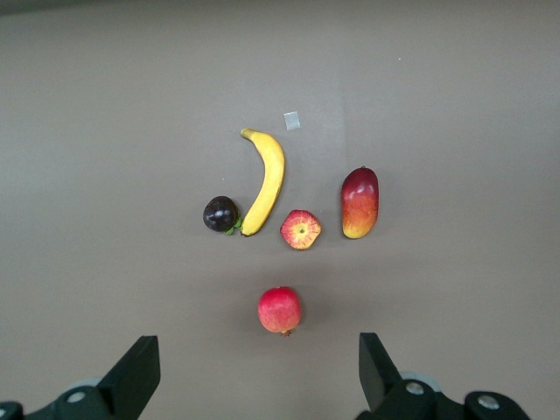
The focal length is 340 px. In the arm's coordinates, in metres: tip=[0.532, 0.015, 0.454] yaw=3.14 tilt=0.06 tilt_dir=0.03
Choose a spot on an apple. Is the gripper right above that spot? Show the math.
Apple: at (300, 229)
Going straight down, the gripper lands at: (291, 229)
Error right in the image ≈ 0.015 m
Error up in the image ≈ 0.000 m
Image right, in the arm's axes = (cos(yaw), sin(yaw)) = (cos(3.14), sin(3.14)) = (-1.000, 0.002)
Image up, in the arm's axes = (-sin(yaw), cos(yaw)) = (-0.002, -1.000)
Move = error right × image right + error up × image up = 0.015 × (-1.000, 0.002) + 0.000 × (-0.002, -1.000) = (-0.015, 0.000) m
New position = tip + move = (0.532, 0.015) + (-0.015, 0.000) = (0.517, 0.015) m
Distance to move = √((-0.015)² + 0.000²) = 0.015 m
Lined up (within 0.02 m)? 0.015 < 0.02, so yes
